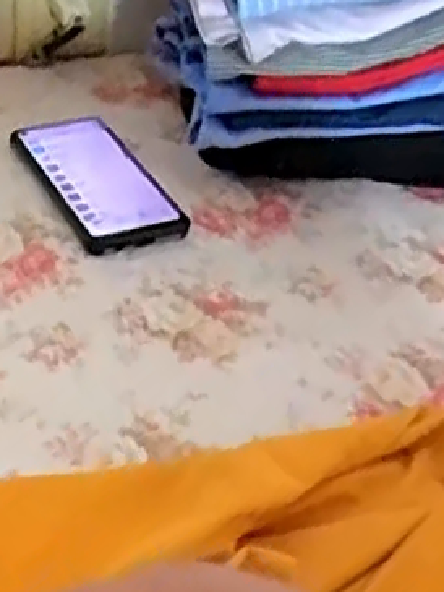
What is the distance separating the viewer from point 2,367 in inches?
21.32

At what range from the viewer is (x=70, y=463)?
0.497m

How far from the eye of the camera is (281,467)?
0.458 m

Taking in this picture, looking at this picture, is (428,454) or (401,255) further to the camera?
(401,255)

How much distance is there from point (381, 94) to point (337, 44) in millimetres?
52

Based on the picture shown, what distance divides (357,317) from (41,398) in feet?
0.705

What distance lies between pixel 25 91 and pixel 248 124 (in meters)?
0.222

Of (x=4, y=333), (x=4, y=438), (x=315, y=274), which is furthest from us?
(x=315, y=274)

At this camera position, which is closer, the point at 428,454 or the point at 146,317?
the point at 428,454

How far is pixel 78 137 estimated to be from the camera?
28.47 inches

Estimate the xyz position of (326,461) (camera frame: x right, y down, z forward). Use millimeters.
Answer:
(52, 83, 484)

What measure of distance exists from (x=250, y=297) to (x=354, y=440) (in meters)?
0.150

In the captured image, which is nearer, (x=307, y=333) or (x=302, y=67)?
(x=307, y=333)

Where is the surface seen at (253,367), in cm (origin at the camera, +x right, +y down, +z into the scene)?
(1.8, 4.3, 57.2)

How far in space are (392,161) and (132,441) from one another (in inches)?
13.69

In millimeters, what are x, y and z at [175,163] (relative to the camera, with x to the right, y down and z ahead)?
(-35, -100, 725)

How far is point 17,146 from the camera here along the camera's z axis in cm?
71.1

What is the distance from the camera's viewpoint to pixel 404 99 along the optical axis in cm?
70.3

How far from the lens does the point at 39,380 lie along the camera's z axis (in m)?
0.538

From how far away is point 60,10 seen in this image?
0.803 m

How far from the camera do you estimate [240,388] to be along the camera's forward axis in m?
0.558

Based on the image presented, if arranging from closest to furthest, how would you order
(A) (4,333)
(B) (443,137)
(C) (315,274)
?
(A) (4,333), (C) (315,274), (B) (443,137)

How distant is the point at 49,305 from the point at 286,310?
150 mm
